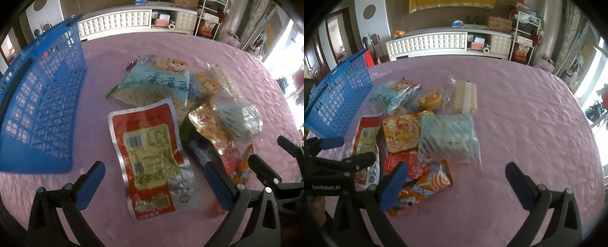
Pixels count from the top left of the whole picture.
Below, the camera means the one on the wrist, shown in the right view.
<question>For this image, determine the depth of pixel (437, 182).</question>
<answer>13.7 centimeters</answer>
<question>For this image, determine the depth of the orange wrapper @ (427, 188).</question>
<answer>13.2 centimeters</answer>
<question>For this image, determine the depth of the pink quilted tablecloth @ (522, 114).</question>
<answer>22.5 centimeters</answer>
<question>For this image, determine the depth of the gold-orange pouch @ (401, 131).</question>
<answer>17.0 centimeters</answer>
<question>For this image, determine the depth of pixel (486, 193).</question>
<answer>14.6 centimeters</answer>
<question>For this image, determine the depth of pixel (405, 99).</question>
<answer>20.3 centimeters</answer>
